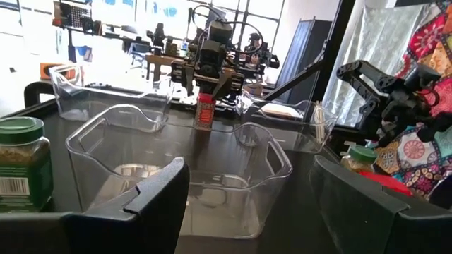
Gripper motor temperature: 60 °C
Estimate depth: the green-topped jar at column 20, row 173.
About 24.4 centimeters from the camera.
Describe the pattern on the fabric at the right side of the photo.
Colorful floral patchwork
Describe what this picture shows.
Clear plastic bins and jars with green lids sit on a dark table, with robotic arms, bright windows and a colorful patterned fabric around them.
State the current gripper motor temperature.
The gripper motor temperature is 60 °C.
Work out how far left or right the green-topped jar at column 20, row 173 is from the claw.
23.4 centimeters left to line up with the green-topped jar at column 20, row 173.
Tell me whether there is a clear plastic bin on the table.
Yes, there is.
